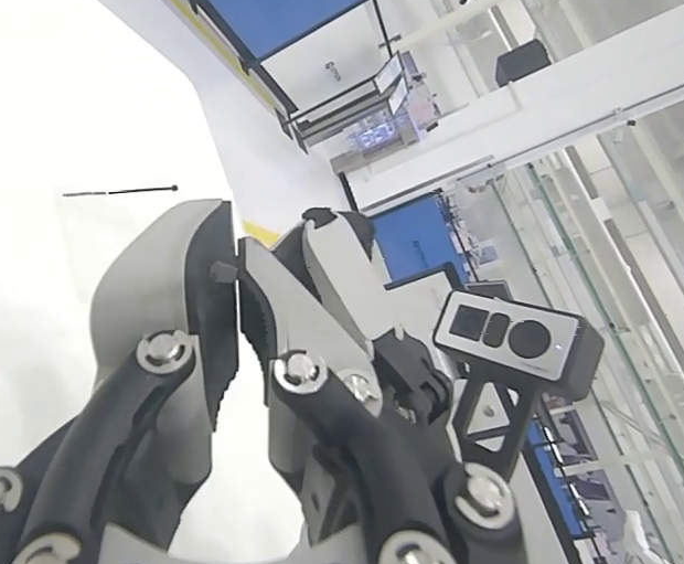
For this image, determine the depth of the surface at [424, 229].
12.3 feet

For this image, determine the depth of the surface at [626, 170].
13.6 feet

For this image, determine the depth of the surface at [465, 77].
12.9 feet

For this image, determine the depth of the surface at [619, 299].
15.0 feet

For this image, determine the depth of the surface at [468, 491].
0.3 feet

